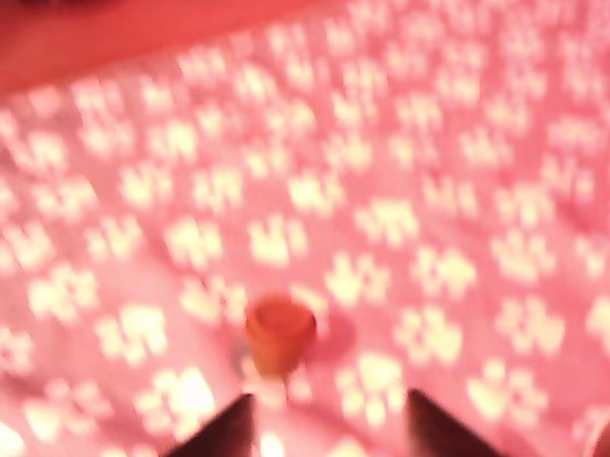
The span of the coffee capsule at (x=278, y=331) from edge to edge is 30mm.
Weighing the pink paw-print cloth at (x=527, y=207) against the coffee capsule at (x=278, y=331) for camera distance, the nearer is the coffee capsule.
